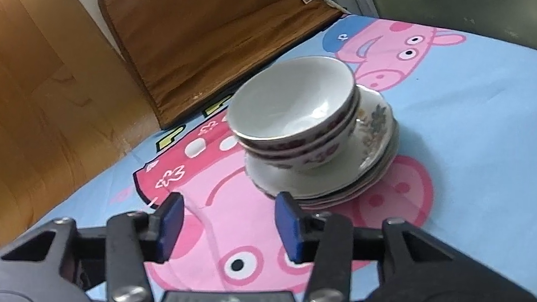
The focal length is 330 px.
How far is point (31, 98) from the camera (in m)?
0.55
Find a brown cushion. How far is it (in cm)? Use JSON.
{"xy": [193, 19], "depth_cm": 57.2}
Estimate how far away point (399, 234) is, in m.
0.08
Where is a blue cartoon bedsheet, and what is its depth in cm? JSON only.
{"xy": [493, 168], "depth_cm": 16.5}
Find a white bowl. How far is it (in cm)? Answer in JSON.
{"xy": [294, 101], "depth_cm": 24.1}
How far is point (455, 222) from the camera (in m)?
0.16
